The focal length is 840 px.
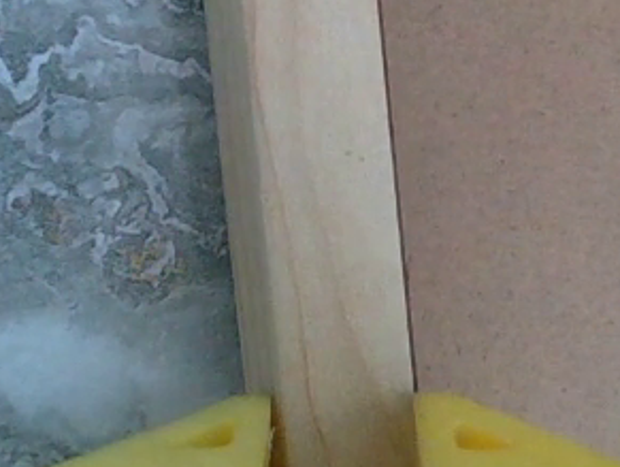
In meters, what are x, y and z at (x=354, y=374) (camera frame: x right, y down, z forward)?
(0.005, 0.015, 0.094)

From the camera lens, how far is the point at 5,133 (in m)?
0.088

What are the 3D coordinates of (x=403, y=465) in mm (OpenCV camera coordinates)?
(11, 26, 98)

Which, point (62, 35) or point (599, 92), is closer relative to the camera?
point (62, 35)

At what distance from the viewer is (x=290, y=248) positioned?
0.090 m

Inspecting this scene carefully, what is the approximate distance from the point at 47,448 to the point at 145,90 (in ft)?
0.132

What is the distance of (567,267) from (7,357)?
70mm

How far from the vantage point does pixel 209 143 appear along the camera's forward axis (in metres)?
0.096

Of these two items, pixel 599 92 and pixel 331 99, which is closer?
pixel 331 99

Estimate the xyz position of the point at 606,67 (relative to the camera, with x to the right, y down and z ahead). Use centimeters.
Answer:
(4.0, -2.2, 11.0)

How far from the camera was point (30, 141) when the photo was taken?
3.50 inches

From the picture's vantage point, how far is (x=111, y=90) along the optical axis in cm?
9.1

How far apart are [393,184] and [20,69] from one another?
0.138 feet

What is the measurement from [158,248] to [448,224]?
0.035 meters

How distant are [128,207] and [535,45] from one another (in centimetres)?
5.5

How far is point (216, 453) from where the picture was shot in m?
0.079

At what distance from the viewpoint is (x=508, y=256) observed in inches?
4.27

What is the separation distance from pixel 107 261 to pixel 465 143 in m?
0.045

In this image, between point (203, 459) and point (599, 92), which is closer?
point (203, 459)

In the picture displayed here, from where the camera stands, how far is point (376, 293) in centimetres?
9.4

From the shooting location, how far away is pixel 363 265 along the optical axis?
0.093 m
